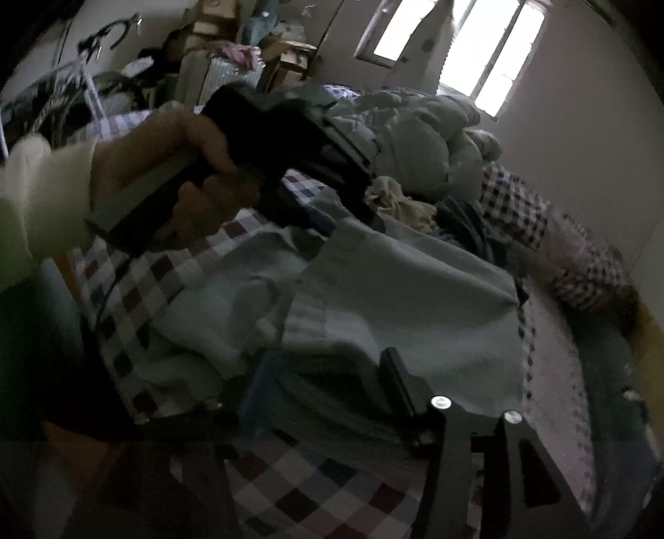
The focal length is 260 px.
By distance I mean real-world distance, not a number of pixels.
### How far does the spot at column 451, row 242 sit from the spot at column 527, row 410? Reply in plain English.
The segment joining the spot at column 527, row 410 and the spot at column 451, row 242 has a length of 320 mm.

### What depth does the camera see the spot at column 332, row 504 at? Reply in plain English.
Judging by eye, the spot at column 332, row 504 is 145 mm from the camera.

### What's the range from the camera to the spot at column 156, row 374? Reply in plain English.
The photo places the spot at column 156, row 374 at a depth of 148 mm.

